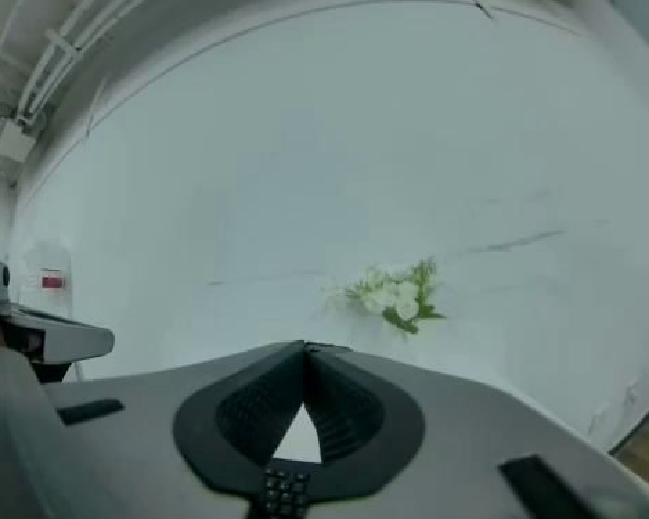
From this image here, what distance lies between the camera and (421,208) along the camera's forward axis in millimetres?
499

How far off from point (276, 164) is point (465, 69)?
29.41 inches

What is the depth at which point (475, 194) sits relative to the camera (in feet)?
1.58

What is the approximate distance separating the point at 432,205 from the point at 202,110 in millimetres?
871

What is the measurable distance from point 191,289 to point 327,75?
0.83m

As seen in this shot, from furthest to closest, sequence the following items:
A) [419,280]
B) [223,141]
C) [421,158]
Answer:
[223,141]
[421,158]
[419,280]

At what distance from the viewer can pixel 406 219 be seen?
50.3 cm

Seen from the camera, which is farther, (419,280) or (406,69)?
(406,69)

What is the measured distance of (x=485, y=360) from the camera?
1.490ft

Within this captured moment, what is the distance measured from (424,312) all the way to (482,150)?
19.29 inches

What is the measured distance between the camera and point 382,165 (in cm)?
51.6

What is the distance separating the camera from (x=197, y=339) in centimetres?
56.5

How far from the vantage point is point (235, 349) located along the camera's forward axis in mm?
547

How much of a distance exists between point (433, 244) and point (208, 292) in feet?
2.08

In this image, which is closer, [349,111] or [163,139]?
[349,111]

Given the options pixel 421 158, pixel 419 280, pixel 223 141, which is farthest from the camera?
pixel 223 141

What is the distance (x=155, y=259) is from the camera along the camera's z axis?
59.9 cm

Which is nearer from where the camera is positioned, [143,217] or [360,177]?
[360,177]

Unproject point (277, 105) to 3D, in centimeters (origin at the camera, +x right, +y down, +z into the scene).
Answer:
(-14.6, -50.1, 56.6)

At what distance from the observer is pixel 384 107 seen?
20.53 inches

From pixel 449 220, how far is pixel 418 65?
548 mm

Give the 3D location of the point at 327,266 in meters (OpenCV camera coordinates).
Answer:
(0.007, 0.018, 0.523)

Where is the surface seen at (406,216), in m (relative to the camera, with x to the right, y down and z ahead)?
(0.206, -0.104, 0.503)
